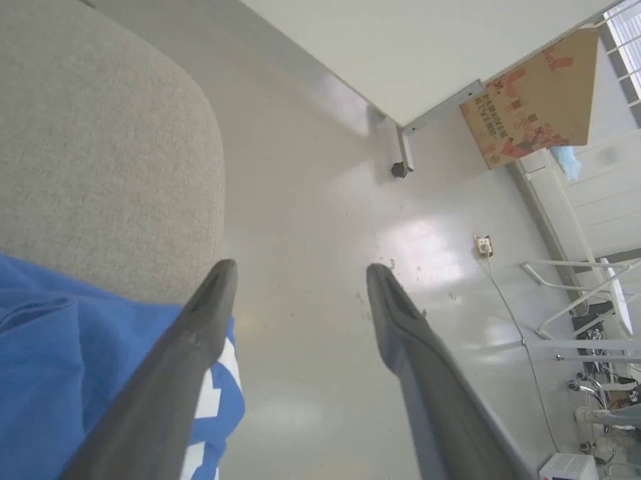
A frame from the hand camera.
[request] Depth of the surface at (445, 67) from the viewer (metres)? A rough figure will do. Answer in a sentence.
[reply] The surface at (445, 67) is at a depth of 1.09 metres.
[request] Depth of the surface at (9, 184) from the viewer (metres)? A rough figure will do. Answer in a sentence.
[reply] The surface at (9, 184) is at a depth of 0.17 metres.
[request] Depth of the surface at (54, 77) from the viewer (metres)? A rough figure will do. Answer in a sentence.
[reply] The surface at (54, 77) is at a depth of 0.21 metres.
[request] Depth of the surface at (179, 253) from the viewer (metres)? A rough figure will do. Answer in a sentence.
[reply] The surface at (179, 253) is at a depth of 0.25 metres.
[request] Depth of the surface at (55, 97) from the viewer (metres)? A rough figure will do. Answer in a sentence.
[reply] The surface at (55, 97) is at a depth of 0.20 metres.
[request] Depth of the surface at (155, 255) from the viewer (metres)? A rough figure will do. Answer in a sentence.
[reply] The surface at (155, 255) is at a depth of 0.23 metres.
